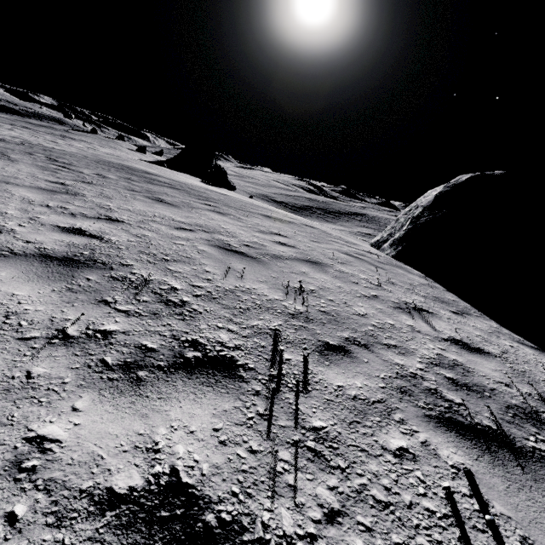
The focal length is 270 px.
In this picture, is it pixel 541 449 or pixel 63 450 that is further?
pixel 541 449

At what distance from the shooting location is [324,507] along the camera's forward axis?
1.36m

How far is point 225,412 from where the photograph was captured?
5.71 ft

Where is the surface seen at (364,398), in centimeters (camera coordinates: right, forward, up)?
(76, 225, -104)

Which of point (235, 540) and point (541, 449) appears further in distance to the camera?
point (541, 449)

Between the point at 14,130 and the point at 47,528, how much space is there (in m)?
31.7

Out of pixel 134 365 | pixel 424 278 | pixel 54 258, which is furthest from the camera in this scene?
pixel 424 278

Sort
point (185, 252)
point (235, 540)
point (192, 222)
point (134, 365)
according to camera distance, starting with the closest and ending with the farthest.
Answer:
point (235, 540), point (134, 365), point (185, 252), point (192, 222)

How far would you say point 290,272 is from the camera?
4.75 m

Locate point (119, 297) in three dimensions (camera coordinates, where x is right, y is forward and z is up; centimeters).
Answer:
(-151, 269, -25)

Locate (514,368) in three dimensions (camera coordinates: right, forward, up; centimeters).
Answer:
(318, 358, -126)

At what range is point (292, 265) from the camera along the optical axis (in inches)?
205

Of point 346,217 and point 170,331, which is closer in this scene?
point 170,331

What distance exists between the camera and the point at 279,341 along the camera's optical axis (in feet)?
8.94

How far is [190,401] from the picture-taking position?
1747 mm

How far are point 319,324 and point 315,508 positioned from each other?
6.72 ft

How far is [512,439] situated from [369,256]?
660 cm

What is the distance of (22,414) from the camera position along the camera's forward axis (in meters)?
1.39

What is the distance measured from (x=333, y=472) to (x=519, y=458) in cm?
163

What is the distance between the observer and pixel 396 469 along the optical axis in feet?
5.52

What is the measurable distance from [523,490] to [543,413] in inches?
58.4

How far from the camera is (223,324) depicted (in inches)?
107

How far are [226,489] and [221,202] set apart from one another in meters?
10.7
